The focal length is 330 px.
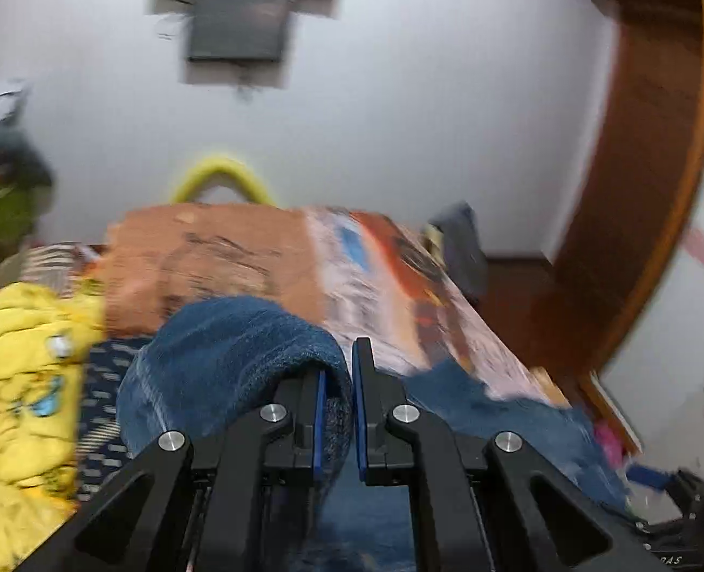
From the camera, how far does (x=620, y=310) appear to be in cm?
148.4

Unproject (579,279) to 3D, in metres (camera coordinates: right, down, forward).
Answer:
(1.489, -0.017, 1.802)

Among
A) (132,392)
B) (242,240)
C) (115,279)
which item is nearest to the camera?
(132,392)

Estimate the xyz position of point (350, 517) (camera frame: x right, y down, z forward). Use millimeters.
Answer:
(1, 235, 278)

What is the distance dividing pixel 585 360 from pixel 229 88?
6.769ft

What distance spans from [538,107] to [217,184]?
67.13 inches

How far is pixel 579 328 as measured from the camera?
62.95 inches

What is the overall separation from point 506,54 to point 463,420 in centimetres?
166.0

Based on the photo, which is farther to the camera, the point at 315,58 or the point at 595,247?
the point at 595,247

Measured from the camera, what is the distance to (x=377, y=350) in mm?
509

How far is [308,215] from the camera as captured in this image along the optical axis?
2.570 feet

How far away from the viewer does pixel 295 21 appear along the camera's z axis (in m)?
0.96

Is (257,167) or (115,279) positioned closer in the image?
(115,279)

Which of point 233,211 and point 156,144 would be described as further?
point 156,144

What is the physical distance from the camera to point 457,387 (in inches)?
17.18

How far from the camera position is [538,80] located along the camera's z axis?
132.6 centimetres

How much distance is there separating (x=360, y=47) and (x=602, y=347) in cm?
158.1

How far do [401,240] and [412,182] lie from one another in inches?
32.65

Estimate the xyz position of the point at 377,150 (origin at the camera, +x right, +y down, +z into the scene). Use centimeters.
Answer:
(11.9, -60.1, 139.5)

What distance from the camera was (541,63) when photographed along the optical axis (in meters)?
1.26

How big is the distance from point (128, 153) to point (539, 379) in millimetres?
1572

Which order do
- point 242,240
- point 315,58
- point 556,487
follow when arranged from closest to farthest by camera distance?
point 556,487 → point 242,240 → point 315,58

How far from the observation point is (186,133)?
3.676 feet
